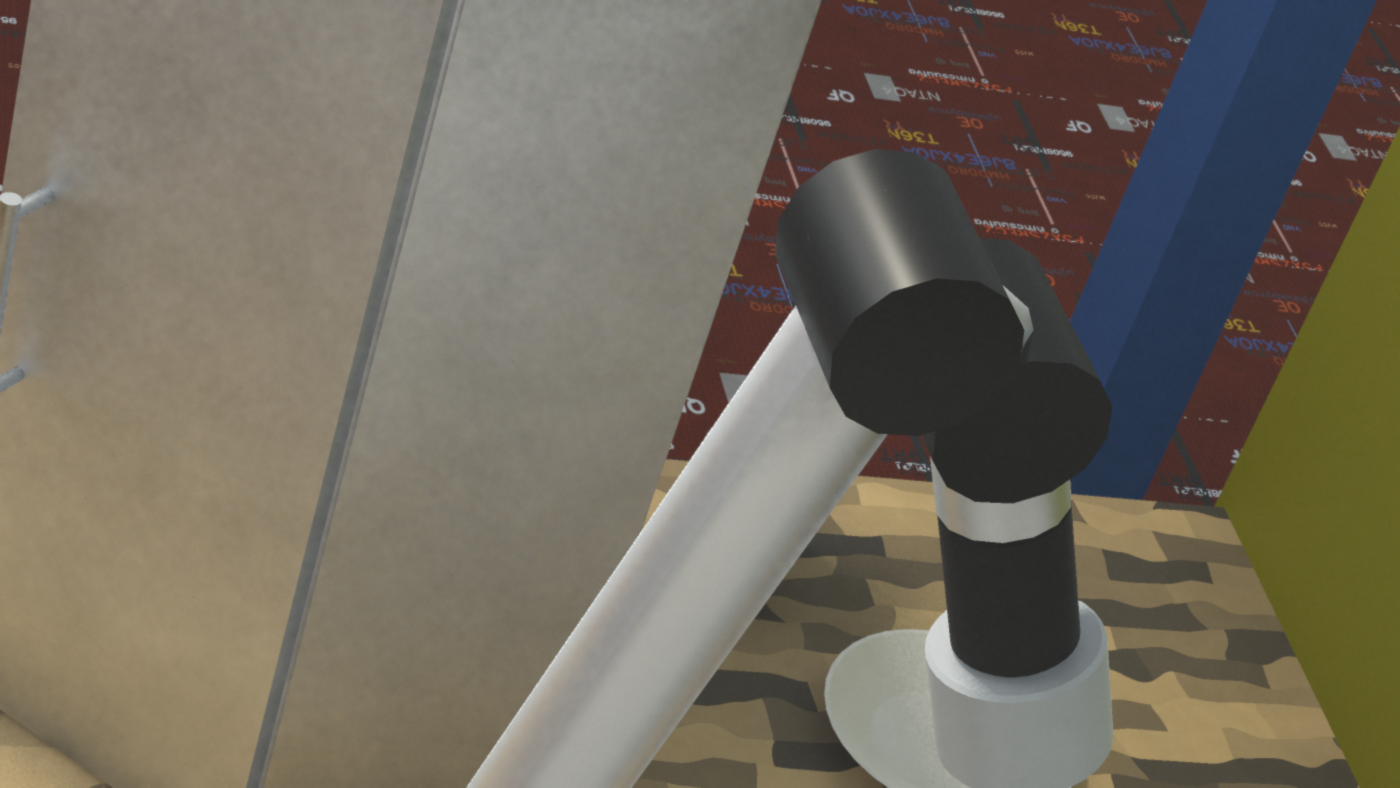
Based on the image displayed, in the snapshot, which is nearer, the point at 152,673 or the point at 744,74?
the point at 744,74

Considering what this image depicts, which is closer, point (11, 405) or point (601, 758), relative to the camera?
point (601, 758)

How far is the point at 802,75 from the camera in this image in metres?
4.17

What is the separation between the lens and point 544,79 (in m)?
1.36

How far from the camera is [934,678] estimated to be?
1.33m

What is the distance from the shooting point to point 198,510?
1.53 meters

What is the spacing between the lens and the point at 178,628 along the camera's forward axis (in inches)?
62.29

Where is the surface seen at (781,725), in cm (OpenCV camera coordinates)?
(5.2, 21.0, 186.5)

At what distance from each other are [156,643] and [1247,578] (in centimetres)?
86.7

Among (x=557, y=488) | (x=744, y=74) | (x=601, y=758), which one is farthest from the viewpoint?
(x=557, y=488)

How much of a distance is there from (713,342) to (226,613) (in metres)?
2.06

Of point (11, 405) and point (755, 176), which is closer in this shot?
point (755, 176)

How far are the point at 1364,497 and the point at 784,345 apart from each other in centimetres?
93.2

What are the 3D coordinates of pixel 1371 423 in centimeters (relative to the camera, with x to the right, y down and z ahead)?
(45.6, 2.0, 199.7)

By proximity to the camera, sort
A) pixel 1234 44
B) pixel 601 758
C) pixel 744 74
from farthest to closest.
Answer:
pixel 1234 44, pixel 744 74, pixel 601 758

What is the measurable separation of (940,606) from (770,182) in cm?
196.7

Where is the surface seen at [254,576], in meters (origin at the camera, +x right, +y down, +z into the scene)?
(-0.232, 0.095, 1.534)

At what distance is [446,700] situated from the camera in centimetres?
161.0

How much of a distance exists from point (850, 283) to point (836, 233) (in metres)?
0.03

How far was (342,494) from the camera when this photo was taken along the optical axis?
1.49 m

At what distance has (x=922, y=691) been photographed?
6.303 ft

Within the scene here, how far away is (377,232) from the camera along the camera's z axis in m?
1.39

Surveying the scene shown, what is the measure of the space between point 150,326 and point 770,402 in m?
0.45
